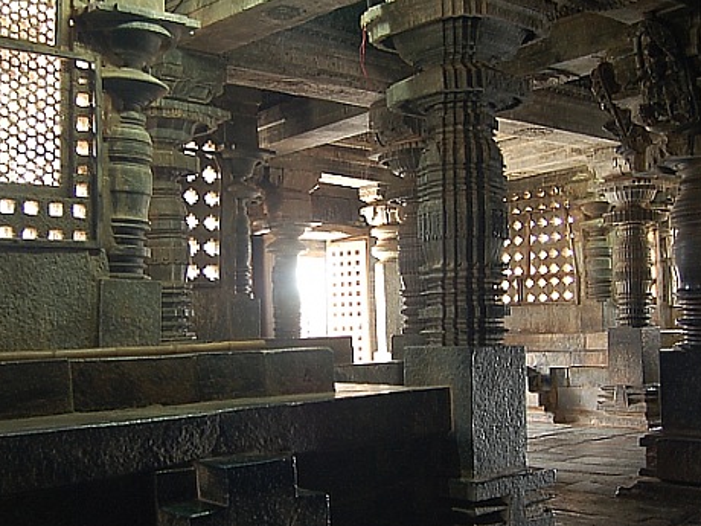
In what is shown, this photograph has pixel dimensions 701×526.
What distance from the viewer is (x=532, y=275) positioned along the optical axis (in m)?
18.5

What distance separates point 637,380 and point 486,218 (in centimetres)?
889

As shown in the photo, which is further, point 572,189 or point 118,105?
point 572,189

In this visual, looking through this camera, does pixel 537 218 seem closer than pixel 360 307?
Yes

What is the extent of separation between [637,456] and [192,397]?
6.93 metres

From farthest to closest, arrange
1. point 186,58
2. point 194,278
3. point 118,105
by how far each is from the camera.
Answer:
1. point 194,278
2. point 186,58
3. point 118,105

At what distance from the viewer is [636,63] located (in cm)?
797

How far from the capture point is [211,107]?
359 inches

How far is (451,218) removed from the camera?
19.3 feet

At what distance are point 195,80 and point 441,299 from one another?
13.4 ft

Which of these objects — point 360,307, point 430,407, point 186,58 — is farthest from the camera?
point 360,307

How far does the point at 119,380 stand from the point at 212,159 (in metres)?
7.61

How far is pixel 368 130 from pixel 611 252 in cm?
645

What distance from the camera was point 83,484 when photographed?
4.15 m

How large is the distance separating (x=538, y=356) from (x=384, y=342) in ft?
18.7

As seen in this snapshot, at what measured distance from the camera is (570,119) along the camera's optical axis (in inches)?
484

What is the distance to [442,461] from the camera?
5826 mm

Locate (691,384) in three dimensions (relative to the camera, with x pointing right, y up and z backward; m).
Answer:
(2.83, -1.01, -7.85)

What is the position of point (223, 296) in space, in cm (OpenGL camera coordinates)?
(-157, -41, -1146)

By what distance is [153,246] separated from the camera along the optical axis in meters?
8.89

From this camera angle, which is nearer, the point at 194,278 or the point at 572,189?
the point at 194,278

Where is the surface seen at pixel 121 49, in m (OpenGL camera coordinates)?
(-1.67, 1.55, -6.73)

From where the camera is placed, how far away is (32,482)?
385 cm
